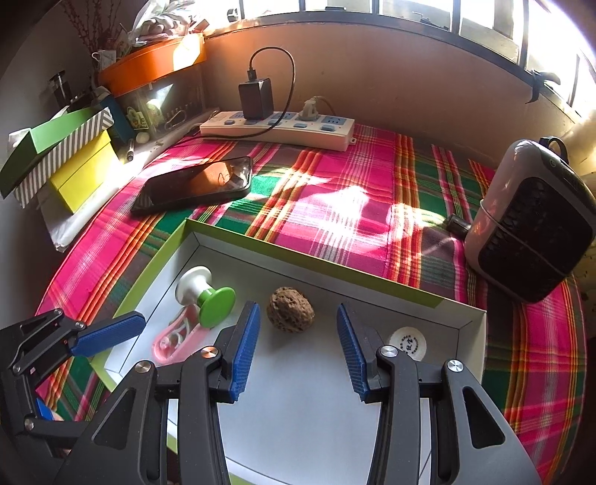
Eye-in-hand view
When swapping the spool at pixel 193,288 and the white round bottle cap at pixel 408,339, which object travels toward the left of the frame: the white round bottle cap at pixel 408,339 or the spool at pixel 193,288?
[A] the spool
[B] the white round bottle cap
B
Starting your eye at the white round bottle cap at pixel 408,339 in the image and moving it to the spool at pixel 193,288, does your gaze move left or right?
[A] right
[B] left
B
